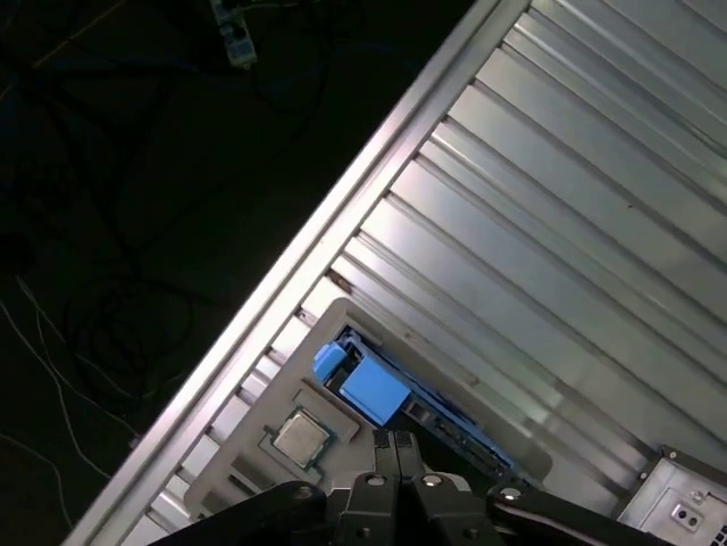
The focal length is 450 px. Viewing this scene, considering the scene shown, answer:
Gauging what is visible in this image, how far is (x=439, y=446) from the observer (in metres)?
0.207

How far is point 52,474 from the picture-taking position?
1.199 metres

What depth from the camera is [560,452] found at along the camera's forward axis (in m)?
0.362

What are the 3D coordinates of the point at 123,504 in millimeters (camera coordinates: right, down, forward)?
(-194, 182, 358)

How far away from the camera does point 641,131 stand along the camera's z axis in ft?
1.224

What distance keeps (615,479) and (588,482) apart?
2.2 centimetres

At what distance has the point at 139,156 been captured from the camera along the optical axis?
1.209m

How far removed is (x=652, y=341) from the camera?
0.366 metres

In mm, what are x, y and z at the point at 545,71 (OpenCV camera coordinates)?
(154, -175, 375)

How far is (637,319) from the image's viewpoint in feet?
1.204

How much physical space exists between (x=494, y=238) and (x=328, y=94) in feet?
3.285

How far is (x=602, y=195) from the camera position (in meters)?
0.371

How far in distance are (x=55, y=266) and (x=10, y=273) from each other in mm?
124

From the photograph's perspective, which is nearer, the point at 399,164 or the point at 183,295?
the point at 399,164

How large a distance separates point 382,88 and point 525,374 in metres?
1.060

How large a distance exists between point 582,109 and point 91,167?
1.252 meters

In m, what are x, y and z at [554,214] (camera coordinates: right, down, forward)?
(0.158, -0.054, 0.371)

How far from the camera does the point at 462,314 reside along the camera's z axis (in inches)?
14.51

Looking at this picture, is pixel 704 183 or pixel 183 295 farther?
pixel 183 295

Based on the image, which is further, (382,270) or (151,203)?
(151,203)

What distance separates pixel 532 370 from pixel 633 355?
0.278 ft
